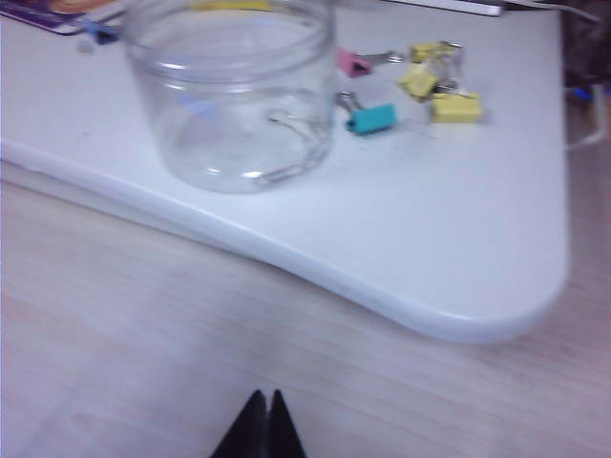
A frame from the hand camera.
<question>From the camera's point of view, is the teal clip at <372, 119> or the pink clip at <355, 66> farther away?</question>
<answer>The pink clip, I'd say.</answer>
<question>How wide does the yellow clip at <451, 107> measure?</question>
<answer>About 1.7 cm.</answer>
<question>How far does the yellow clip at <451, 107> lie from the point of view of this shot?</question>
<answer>It's 25.3 cm away.</answer>
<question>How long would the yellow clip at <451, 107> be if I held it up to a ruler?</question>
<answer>Around 2.8 cm, longest side.</answer>
